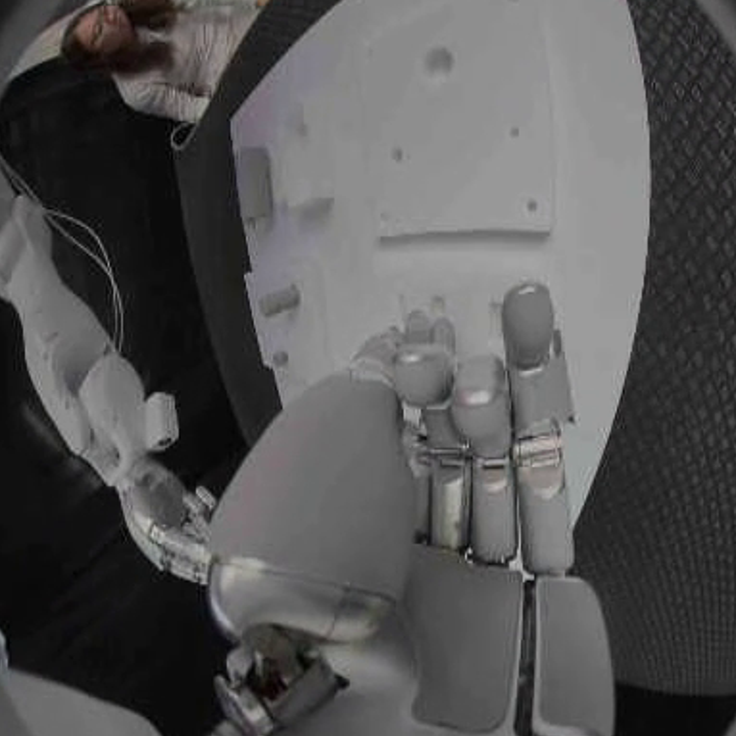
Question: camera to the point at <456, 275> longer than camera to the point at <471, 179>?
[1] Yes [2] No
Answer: [1]

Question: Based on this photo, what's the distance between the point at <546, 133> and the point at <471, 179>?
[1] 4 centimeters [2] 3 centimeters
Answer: [1]

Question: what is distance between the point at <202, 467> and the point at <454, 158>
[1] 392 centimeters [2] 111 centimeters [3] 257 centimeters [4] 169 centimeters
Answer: [4]

